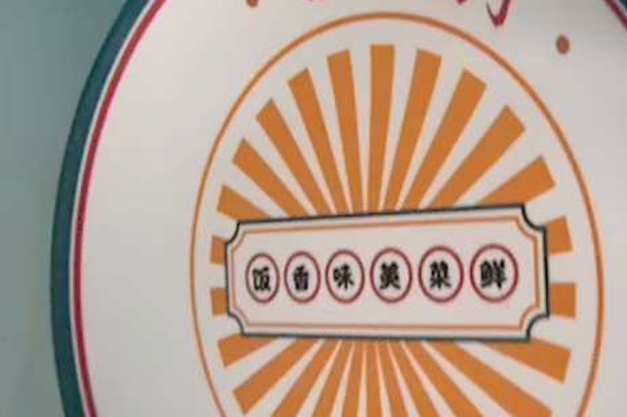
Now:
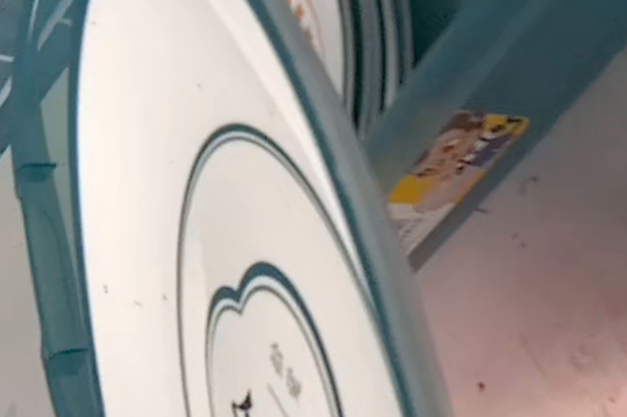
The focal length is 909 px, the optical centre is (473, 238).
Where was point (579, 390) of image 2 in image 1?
out of view
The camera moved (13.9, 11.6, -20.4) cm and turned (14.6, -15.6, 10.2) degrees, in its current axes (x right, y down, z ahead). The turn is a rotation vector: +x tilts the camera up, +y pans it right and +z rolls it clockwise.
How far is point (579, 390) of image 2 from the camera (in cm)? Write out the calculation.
In image 1: out of view, so can't triangulate
Depth by eye: about 29.6 cm
